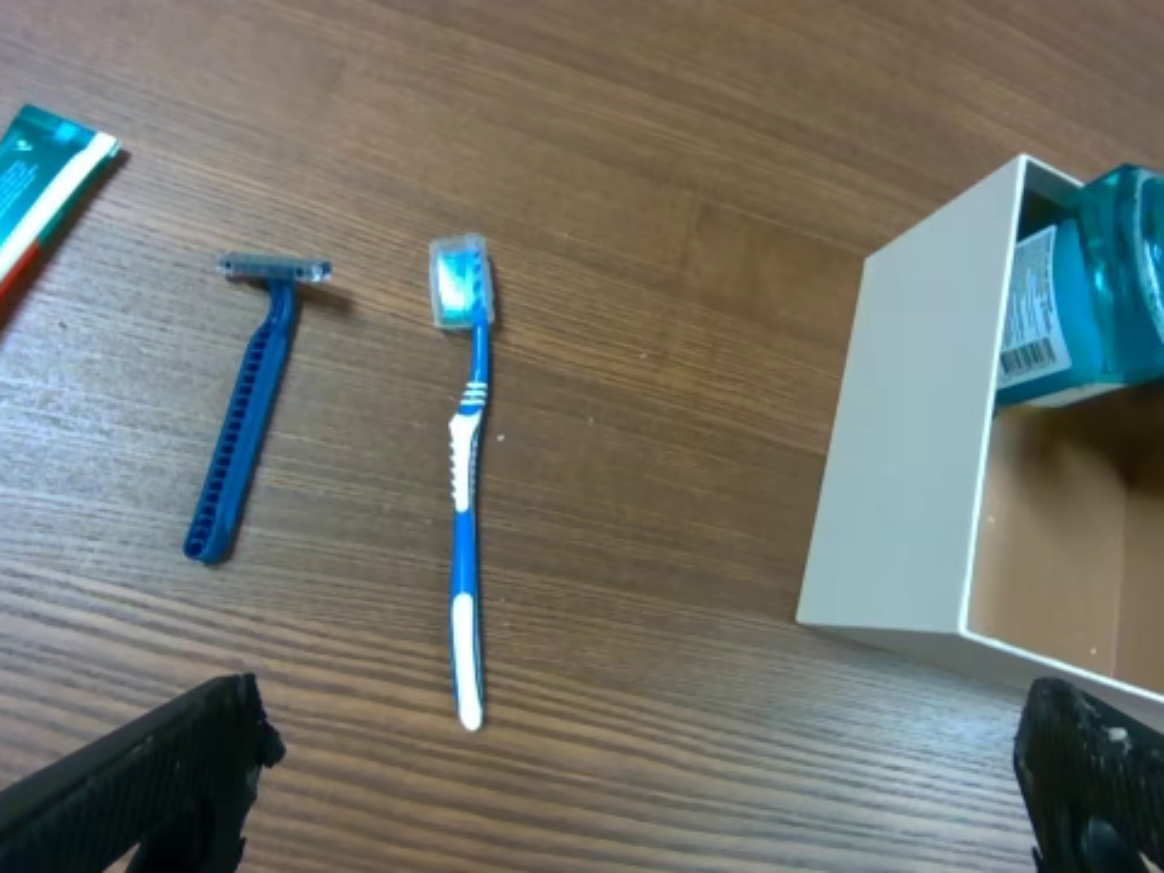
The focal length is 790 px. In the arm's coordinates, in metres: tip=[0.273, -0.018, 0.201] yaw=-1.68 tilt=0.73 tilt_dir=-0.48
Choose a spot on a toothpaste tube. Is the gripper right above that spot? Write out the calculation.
Toothpaste tube: pixel (52, 153)
Where the gripper would land: (460, 645)
Gap right in the picture ≈ -0.152 m
Gap up in the picture ≈ 0.165 m
Picture right, in the arm's axes = (cos(yaw), sin(yaw)) = (cos(-1.68), sin(-1.68)) = (-0.109, -0.994)
Picture up, in the arm's axes = (-sin(yaw), cos(yaw)) = (0.994, -0.109)
Move = gap right · picture right + gap up · picture up = -0.152 · (-0.109, -0.994) + 0.165 · (0.994, -0.109) = (0.181, 0.133) m
Target = tip + move = (0.273, -0.018) + (0.181, 0.133) = (0.454, 0.115) m
Distance to move = √(0.181² + 0.133²) = 0.225 m
Lined up (within 0.02 m)? 0.225 ≥ 0.02, so no
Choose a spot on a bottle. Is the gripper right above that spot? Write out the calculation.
Bottle: pixel (1145, 250)
Where the gripper would land: (460, 645)
Gap right in the picture ≈ 0.203 m
Gap up in the picture ≈ 0.132 m
Picture right, in the arm's axes = (cos(yaw), sin(yaw)) = (cos(-1.68), sin(-1.68)) = (-0.109, -0.994)
Picture up, in the arm's axes = (-sin(yaw), cos(yaw)) = (0.994, -0.109)
Move = gap right · picture right + gap up · picture up = 0.203 · (-0.109, -0.994) + 0.132 · (0.994, -0.109) = (0.109, -0.216) m
Target = tip + move = (0.273, -0.018) + (0.109, -0.216) = (0.382, -0.234) m
Distance to move = √(0.109² + (-0.216)²) = 0.242 m
Lined up (within 0.02 m)? 0.242 ≥ 0.02, so no
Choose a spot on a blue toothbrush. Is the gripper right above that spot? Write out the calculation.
Blue toothbrush: pixel (461, 267)
Where the gripper would land: (460, 645)
Gap right in the picture ≈ -0.010 m
Gap up in the picture ≈ 0.143 m
Picture right, in the arm's axes = (cos(yaw), sin(yaw)) = (cos(-1.68), sin(-1.68)) = (-0.109, -0.994)
Picture up, in the arm's axes = (-sin(yaw), cos(yaw)) = (0.994, -0.109)
Move = gap right · picture right + gap up · picture up = -0.010 · (-0.109, -0.994) + 0.143 · (0.994, -0.109) = (0.143, -0.006) m
Target = tip + move = (0.273, -0.018) + (0.143, -0.006) = (0.416, -0.024) m
Distance to move = √(0.143² + (-0.006)²) = 0.143 m
Lined up (within 0.02 m)? 0.143 ≥ 0.02, so no
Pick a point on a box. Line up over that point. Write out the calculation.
Box: pixel (1092, 544)
Where the gripper would land: (460, 645)
Gap right in the picture ≈ 0.317 m
Gap up in the picture ≈ 0.049 m
Picture right, in the arm's axes = (cos(yaw), sin(yaw)) = (cos(-1.68), sin(-1.68)) = (-0.109, -0.994)
Picture up, in the arm's axes = (-sin(yaw), cos(yaw)) = (0.994, -0.109)
Move = gap right · picture right + gap up · picture up = 0.317 · (-0.109, -0.994) + 0.049 · (0.994, -0.109) = (0.014, -0.320) m
Target = tip + move = (0.273, -0.018) + (0.014, -0.320) = (0.287, -0.338) m
Distance to move = √(0.014² + (-0.320)²) = 0.320 m
Lined up already (within 0.02 m)? 0.320 ≥ 0.02, so no
